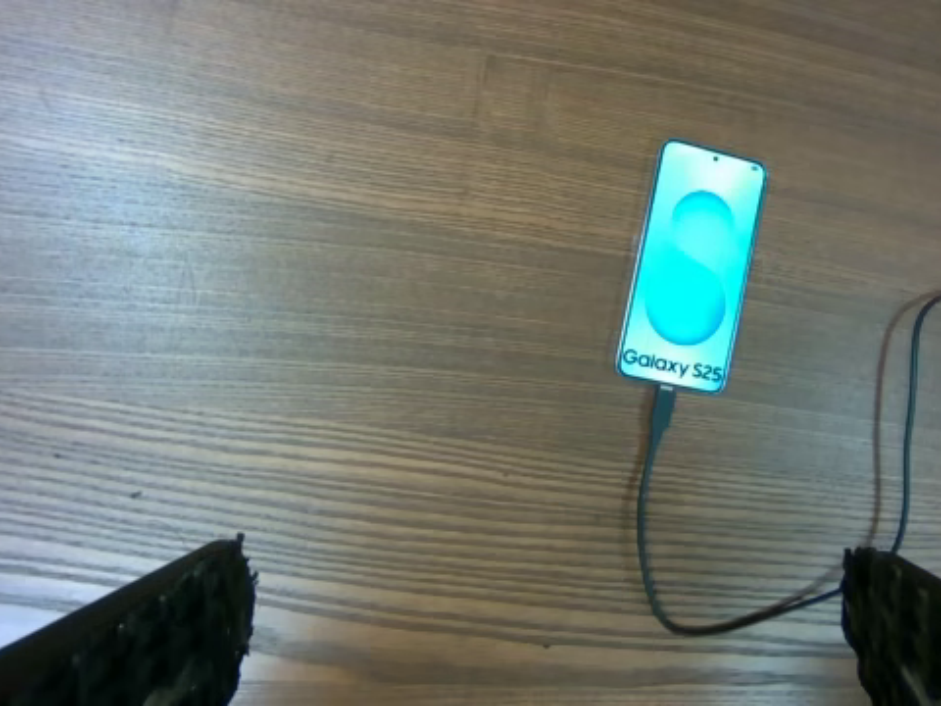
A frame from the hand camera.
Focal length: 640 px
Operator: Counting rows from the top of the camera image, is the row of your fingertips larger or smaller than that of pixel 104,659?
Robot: Smaller.
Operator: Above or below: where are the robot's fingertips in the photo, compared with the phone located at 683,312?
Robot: Below.
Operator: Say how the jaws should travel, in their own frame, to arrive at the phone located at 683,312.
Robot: 75 mm to the right / 77 mm down / 291 mm forward.
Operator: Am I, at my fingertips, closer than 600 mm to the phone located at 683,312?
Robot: Yep.
